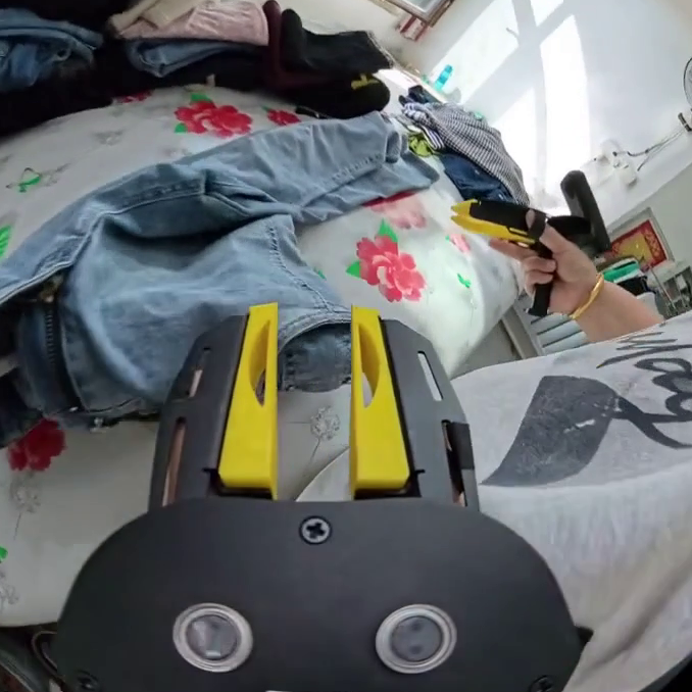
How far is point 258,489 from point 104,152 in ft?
1.999

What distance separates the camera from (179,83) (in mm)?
442

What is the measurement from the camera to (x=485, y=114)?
1.945m

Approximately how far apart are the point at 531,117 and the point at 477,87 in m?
0.607

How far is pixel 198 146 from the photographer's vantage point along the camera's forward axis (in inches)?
17.04

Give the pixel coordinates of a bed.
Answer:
(79,498)

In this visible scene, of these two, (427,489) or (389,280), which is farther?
(389,280)

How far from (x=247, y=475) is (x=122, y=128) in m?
0.680

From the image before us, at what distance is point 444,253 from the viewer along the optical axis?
0.665 m

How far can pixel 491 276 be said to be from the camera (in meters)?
0.771

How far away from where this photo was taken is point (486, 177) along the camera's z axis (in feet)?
3.300

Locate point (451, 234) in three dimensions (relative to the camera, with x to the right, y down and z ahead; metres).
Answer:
(0.297, -0.299, 0.727)

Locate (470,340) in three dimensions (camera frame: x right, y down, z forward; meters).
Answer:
(0.280, -0.008, 0.621)

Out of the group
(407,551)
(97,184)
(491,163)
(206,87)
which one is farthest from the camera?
(491,163)

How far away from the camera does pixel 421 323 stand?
1.735ft

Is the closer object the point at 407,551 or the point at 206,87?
the point at 407,551

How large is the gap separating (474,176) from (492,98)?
76.81 inches

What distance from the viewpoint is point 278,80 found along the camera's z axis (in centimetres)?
53.7
